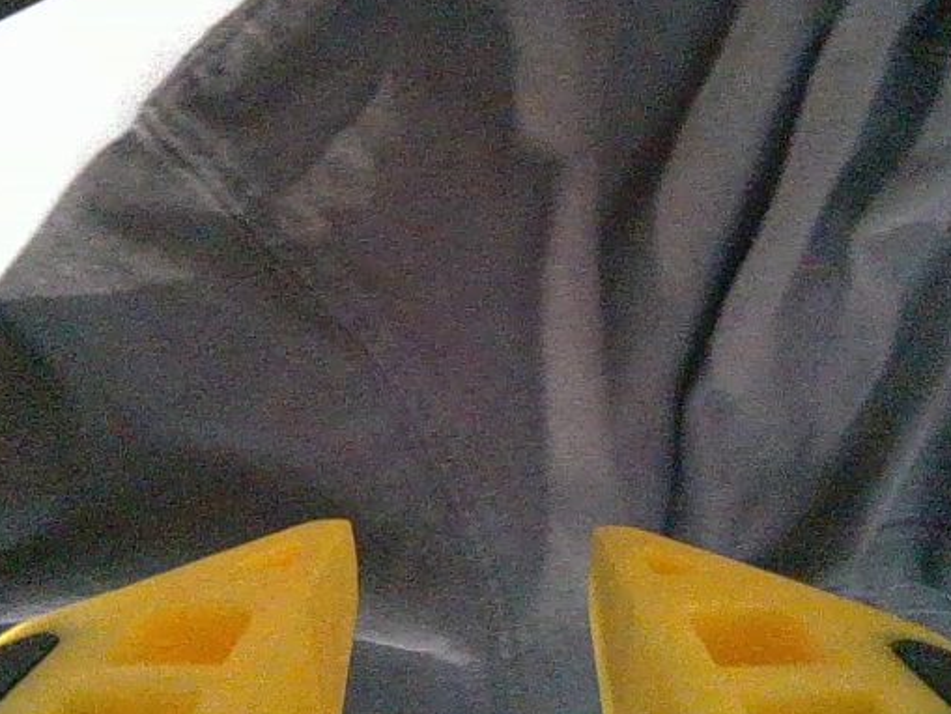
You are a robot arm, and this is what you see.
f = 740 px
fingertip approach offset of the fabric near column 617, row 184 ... 0.13 meters
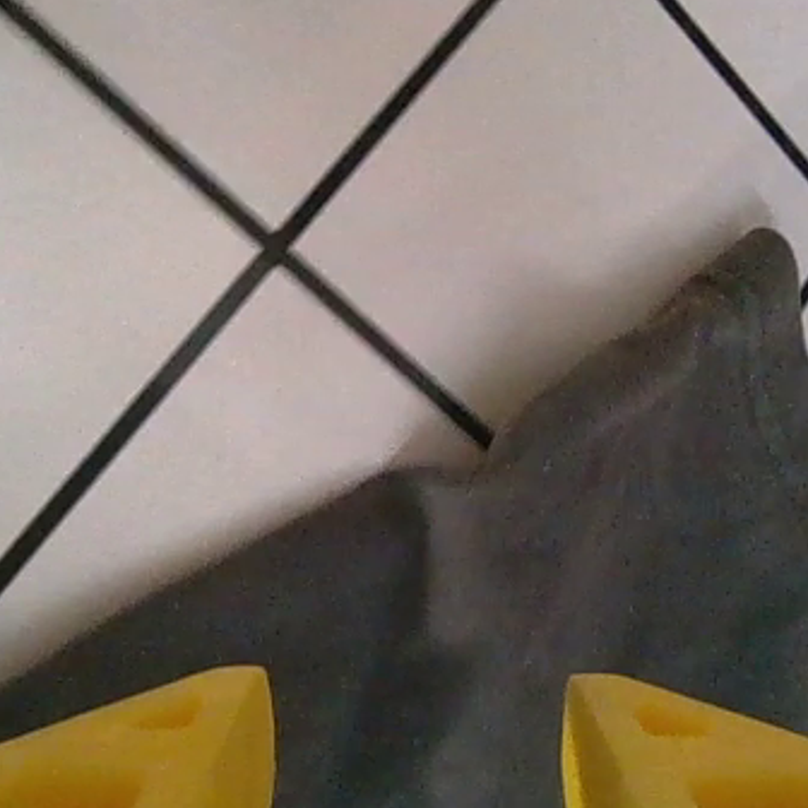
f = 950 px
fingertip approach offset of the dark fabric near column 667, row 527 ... 0.10 meters
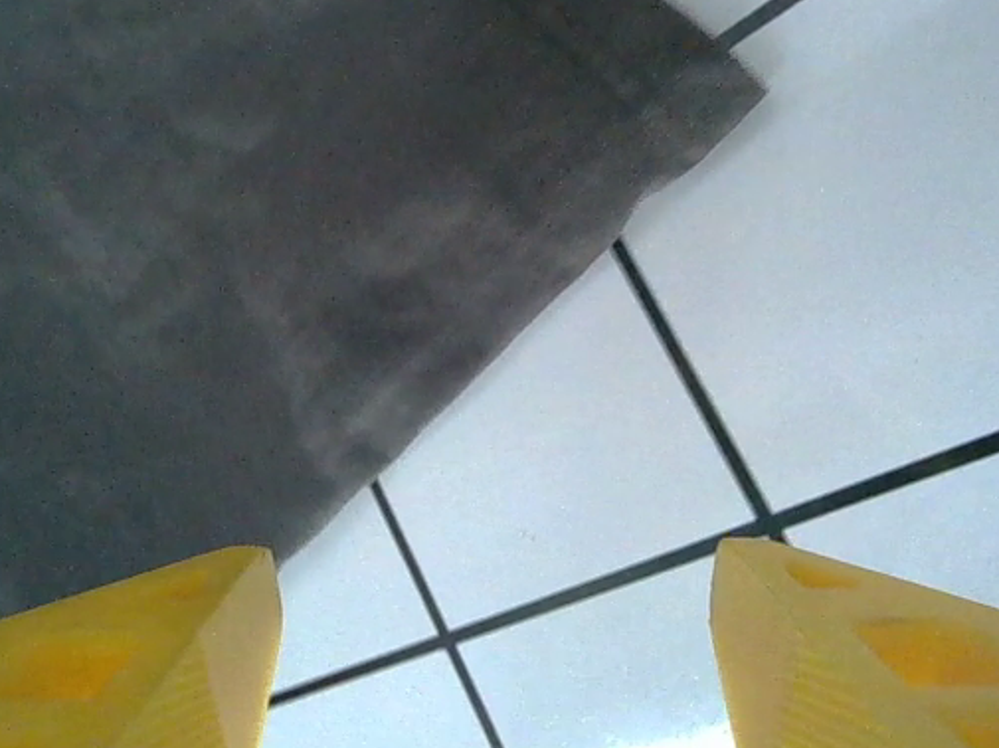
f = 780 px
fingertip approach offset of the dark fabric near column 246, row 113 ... 0.17 meters
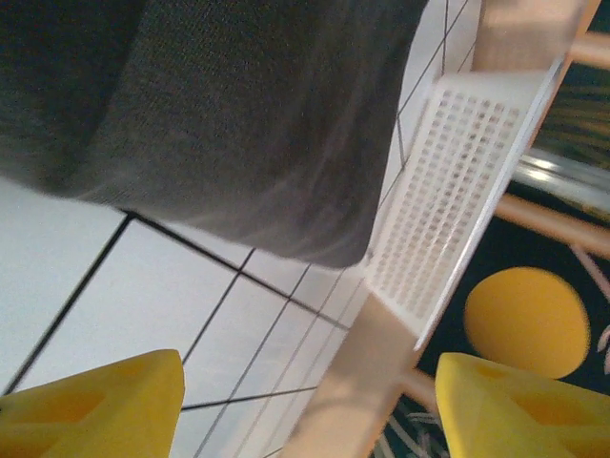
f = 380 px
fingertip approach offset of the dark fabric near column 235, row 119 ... 0.04 meters
